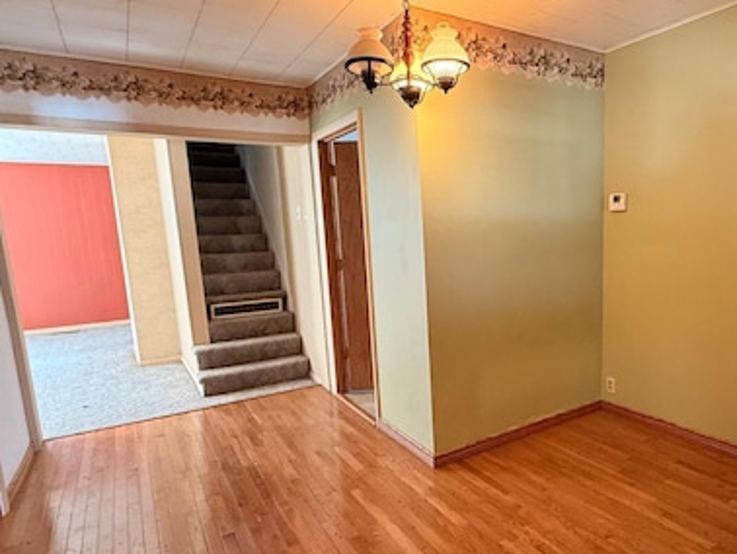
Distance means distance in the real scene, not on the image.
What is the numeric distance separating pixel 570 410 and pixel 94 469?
3.06 metres

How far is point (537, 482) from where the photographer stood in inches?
98.9

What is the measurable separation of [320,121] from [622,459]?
3.15 meters

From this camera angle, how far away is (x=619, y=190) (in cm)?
312

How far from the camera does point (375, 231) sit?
3202mm

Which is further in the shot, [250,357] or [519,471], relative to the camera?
[250,357]

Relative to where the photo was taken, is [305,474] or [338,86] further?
[338,86]

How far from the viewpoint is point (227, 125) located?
3.99 metres

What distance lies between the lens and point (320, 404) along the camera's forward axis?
414 cm

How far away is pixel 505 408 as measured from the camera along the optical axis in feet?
9.90

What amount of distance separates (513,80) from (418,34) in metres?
0.67

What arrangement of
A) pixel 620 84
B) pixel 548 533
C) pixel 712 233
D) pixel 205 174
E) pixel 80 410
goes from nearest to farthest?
pixel 548 533, pixel 712 233, pixel 620 84, pixel 80 410, pixel 205 174

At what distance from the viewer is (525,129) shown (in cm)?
294

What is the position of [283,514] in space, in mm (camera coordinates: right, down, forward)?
(-399, 1201, 2575)

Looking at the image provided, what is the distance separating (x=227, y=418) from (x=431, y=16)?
3.14 metres

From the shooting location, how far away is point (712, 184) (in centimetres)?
253

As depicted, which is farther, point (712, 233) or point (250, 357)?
point (250, 357)

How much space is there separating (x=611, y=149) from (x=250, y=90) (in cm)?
265

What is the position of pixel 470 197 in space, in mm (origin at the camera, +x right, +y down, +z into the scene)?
(606, -446, 2813)

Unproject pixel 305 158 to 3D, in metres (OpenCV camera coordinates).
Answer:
(-0.46, -0.95, 4.31)

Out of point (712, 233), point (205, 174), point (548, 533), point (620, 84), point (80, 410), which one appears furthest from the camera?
point (205, 174)

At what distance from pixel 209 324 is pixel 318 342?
118 cm

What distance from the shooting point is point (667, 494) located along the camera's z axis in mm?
2217
